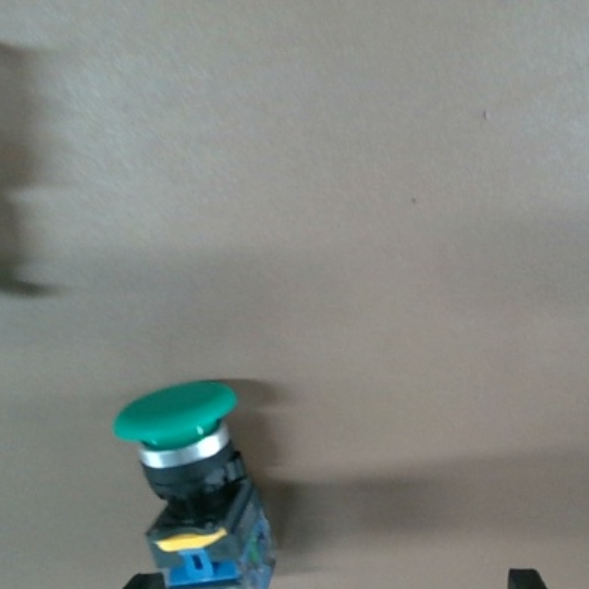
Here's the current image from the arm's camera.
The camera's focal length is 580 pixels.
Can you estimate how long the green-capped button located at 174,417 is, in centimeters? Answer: 4
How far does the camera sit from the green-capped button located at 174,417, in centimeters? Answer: 18
